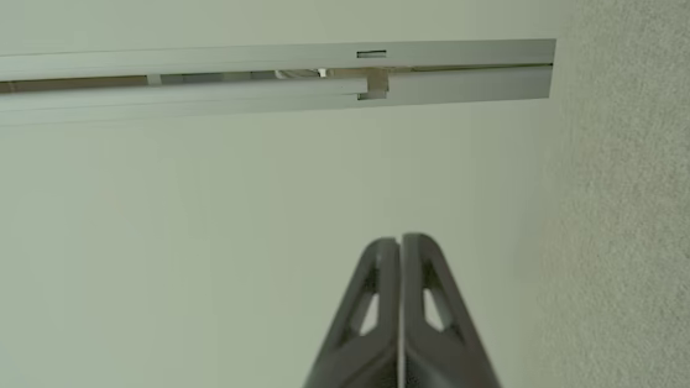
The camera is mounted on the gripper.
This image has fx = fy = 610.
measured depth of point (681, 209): 9.0 in
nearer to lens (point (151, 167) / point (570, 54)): point (570, 54)
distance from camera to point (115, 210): 32.9 in
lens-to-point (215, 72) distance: 29.0 in
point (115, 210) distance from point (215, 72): 9.8 in
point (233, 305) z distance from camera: 36.4 in
